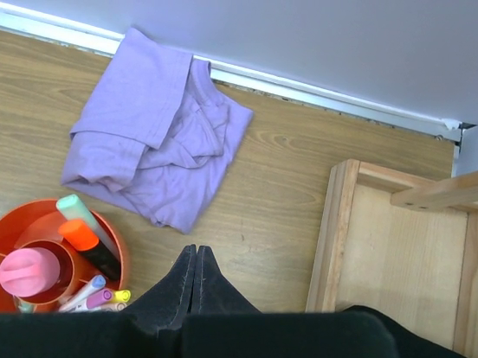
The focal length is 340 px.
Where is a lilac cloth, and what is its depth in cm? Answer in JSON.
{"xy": [156, 136], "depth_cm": 42.3}
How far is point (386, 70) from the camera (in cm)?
45.0
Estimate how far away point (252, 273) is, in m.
0.464
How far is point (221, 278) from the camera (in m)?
0.104
